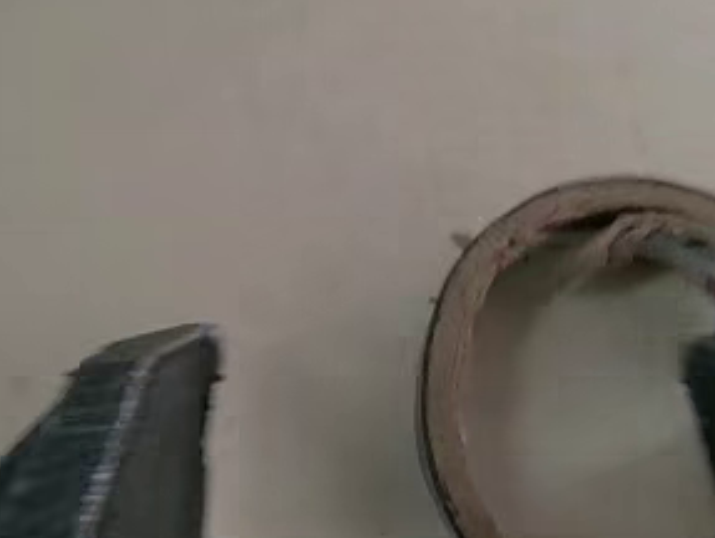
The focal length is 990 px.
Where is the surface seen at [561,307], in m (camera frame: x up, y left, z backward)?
(-0.005, -0.026, -0.122)

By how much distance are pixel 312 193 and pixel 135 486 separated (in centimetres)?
6.5

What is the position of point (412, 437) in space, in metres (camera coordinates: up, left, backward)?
(-0.021, -0.007, -0.124)

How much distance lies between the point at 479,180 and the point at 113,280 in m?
0.050

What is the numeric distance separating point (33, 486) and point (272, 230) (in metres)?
0.066

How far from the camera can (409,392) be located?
0.125 metres

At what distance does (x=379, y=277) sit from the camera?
0.424 feet

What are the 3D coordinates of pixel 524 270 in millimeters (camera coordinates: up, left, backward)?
(0, -21, -124)

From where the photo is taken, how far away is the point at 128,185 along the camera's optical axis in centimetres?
13.1

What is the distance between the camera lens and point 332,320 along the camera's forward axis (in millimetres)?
127

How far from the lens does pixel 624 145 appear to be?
134 millimetres

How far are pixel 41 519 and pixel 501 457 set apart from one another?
65mm

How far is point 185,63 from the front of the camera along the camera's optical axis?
5.32 inches

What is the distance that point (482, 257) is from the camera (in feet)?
0.393

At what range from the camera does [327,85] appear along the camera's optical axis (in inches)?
5.32

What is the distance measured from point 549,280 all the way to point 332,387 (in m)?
0.030

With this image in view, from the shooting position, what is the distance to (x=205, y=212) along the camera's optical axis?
0.429 ft

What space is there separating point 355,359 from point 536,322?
0.023m
